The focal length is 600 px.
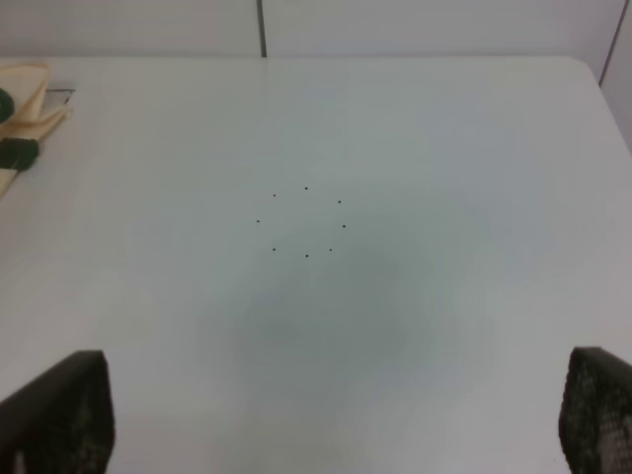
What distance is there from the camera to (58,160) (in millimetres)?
576

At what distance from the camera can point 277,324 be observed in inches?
17.59

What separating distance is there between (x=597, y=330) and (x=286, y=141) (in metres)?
0.325

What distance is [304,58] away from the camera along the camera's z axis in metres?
0.715

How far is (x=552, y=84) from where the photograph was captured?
670mm

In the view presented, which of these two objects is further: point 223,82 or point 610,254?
point 223,82

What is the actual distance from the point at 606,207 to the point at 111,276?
426 mm

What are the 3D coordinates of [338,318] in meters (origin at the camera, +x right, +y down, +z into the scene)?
(0.015, 0.061, 0.451)

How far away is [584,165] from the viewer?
0.576 meters

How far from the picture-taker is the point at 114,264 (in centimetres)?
48.7

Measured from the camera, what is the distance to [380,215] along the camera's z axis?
52.7 cm

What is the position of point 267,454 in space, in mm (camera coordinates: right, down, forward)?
(-32, 135, 378)

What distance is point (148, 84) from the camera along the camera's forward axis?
670mm

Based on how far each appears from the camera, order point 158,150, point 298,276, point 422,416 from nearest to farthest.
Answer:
1. point 422,416
2. point 298,276
3. point 158,150

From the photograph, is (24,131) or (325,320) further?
(24,131)

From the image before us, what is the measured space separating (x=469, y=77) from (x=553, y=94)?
9.1cm

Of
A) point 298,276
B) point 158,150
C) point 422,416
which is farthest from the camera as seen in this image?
point 158,150

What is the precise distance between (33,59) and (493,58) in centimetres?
54.8

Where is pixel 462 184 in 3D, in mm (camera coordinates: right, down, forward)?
(133, -50, 556)

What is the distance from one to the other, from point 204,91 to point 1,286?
0.301 metres

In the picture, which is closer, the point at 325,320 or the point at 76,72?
the point at 325,320

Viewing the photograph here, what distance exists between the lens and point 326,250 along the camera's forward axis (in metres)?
0.498

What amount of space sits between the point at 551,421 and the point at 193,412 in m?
0.234
